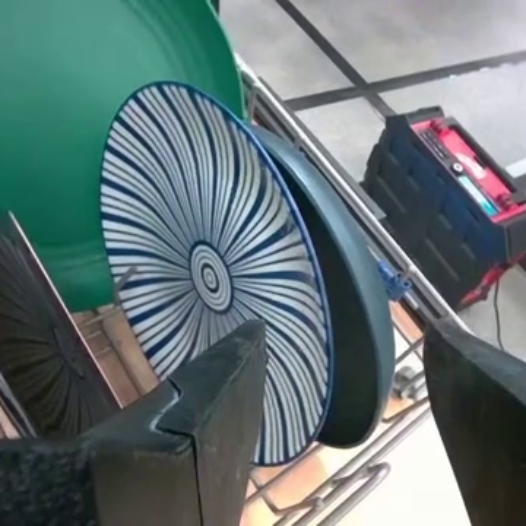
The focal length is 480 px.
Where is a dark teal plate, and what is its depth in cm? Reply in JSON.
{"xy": [348, 329], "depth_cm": 19.8}
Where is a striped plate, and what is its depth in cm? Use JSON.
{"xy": [209, 278], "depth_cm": 27.4}
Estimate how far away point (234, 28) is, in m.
2.111
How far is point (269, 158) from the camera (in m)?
0.189
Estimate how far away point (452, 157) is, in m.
1.280
